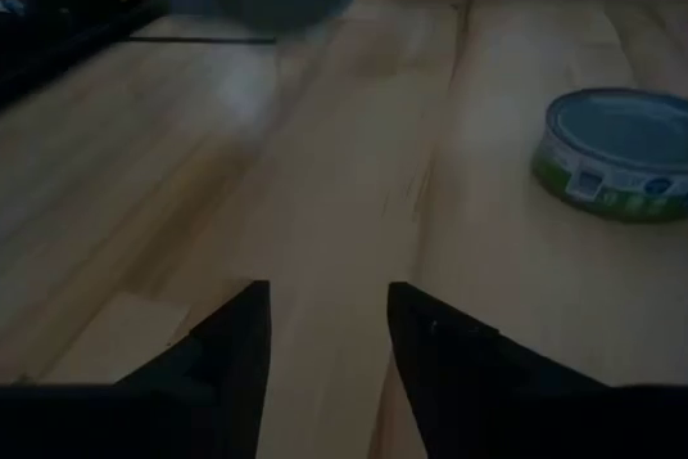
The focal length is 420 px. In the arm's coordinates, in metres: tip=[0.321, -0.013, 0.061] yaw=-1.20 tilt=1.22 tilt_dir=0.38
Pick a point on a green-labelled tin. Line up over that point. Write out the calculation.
Green-labelled tin: pixel (620, 152)
Going straight down, the gripper lands at: (332, 421)
Error right in the image ≈ 0.146 m
Error up in the image ≈ 0.106 m
Image right, in the arm's axes = (cos(yaw), sin(yaw)) = (cos(-1.20), sin(-1.20)) = (0.362, -0.932)
Image up, in the arm's axes = (-sin(yaw), cos(yaw)) = (0.932, 0.362)
Move = error right × image right + error up × image up = 0.146 × (0.362, -0.932) + 0.106 × (0.932, 0.362) = (0.152, -0.098) m
Target = tip + move = (0.321, -0.013) + (0.152, -0.098) = (0.473, -0.111) m
Length of the move = √(0.152² + (-0.098)²) = 0.181 m
Lined up before moving (within 0.02 m)? 0.181 ≥ 0.02, so no
